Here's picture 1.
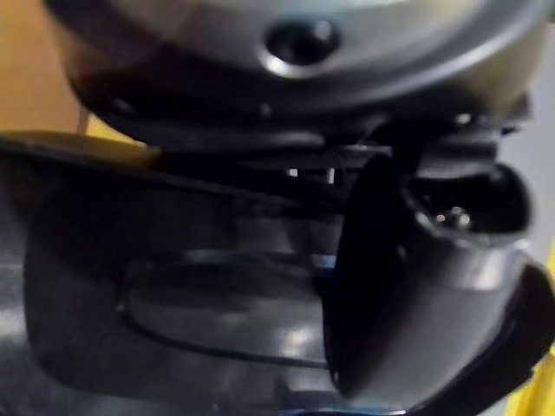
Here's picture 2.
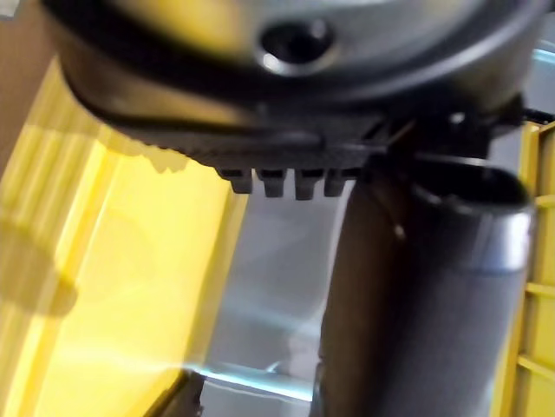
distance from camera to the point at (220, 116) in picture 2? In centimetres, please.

Roughly 5.0 cm.

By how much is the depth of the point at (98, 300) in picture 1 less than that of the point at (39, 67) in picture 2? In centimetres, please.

2.6 cm.

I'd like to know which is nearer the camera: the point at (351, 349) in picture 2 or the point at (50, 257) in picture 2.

The point at (351, 349) in picture 2.

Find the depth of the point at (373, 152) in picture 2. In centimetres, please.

Roughly 6.0 cm.

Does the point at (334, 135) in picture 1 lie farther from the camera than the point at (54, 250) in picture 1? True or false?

False.

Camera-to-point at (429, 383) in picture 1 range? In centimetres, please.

Roughly 6.8 cm.

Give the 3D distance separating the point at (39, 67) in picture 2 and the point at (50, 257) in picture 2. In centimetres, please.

Roughly 9.4 cm.

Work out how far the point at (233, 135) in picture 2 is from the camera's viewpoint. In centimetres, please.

Roughly 5.4 cm.

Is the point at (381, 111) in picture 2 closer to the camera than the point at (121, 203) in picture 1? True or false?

True.

